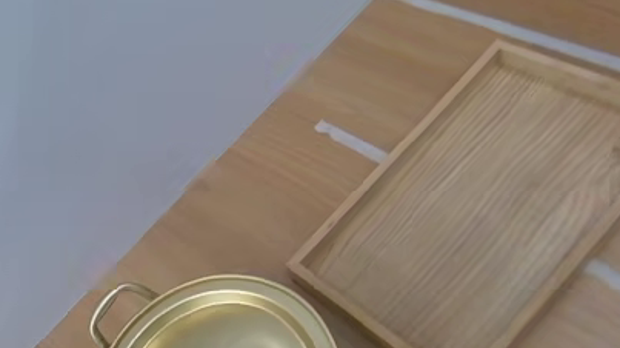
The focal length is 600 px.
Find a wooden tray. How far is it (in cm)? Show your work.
Location: (500, 204)
Edge pixels: (420, 122), (581, 261)
Size in pixels = sqrt((581 - 420)**2 + (261 - 122)**2) = 213 px
Actual size ~ 16.1 cm
Depth = focal length * actual size / size in pixels = 600 * 16.1 / 213 = 45.4 cm
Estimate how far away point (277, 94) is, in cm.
57.6
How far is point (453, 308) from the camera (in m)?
0.411
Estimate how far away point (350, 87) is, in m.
0.549
